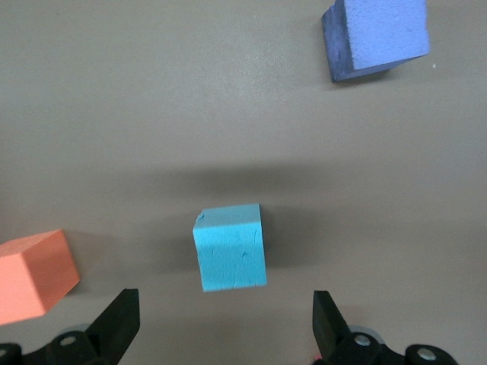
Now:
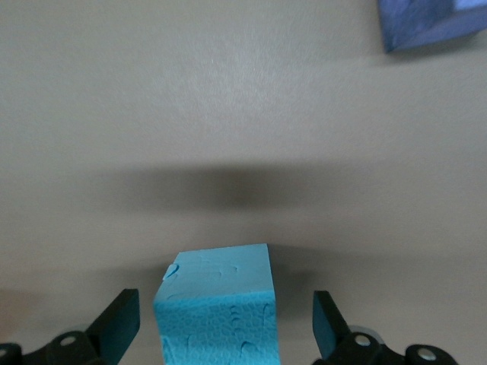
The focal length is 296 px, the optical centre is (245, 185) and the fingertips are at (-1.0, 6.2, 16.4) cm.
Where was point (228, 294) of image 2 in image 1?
[234, 225]
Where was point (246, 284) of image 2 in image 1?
[245, 220]
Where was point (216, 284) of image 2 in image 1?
[227, 221]
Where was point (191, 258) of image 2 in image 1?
[211, 211]
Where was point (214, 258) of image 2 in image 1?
[226, 211]
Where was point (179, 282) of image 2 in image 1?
[205, 221]
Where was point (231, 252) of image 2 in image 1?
[236, 208]
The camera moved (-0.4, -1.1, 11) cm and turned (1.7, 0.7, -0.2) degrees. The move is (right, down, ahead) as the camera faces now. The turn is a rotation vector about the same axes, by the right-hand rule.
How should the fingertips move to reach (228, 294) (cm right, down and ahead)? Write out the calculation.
Same point in image 1: (234, 225)
Lens distortion: small
With the camera's turn undone = (234, 225) rotated by (-1.7, -0.7, 0.2) degrees = (230, 234)
Shift in y = 234 - 294 = -60 px
Pixels from centre = 234 - 185 = 49 px
Depth = (focal length * move down - pixels from centre * move ahead) / shift = (296 * (-1.1) - 49 * 11) / (-60) = (-325.6 - 539) / (-60) = -864.6 / (-60) = 14.4 cm
Right of the camera = (x - centre x) * depth / focal length = (228 - 245) * 14.4 / 296 = -0.8 cm
Down from the camera = (y - centre y) * depth / focal length = (294 - 185) * 14.4 / 296 = 5.3 cm
From the fingertips = (right, down, depth) - fingertips = (-0.8, 5.3, 14.4) - (-1.0, 6.2, 16.4) = (0.2, -0.9, -2.0) cm
Is that point where the fingertips would close? maybe
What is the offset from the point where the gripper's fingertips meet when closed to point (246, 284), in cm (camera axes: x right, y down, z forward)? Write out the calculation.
Same point in image 1: (245, 220)
Lens distortion: small
With the camera's turn undone = (245, 220) rotated by (-1.7, -0.7, 0.2) degrees = (241, 229)
Shift in y = 229 - 284 = -55 px
Pixels from centre = 229 - 185 = 44 px
Depth = (focal length * move down - pixels from centre * move ahead) / shift = (296 * (-1.1) - 44 * 11) / (-55) = (-325.6 - 484) / (-55) = -809.6 / (-55) = 14.7 cm
Right of the camera = (x - centre x) * depth / focal length = (246 - 245) * 14.7 / 296 = 0.0 cm
Down from the camera = (y - centre y) * depth / focal length = (284 - 185) * 14.7 / 296 = 4.9 cm
From the fingertips = (right, down, depth) - fingertips = (0.0, 4.9, 14.7) - (-1.0, 6.2, 16.4) = (1.0, -1.3, -1.7) cm
Is that point where the fingertips would close? maybe
